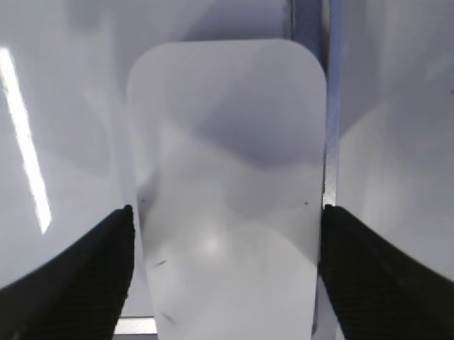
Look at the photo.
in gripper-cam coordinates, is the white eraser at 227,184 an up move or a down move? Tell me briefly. Move the hand up.
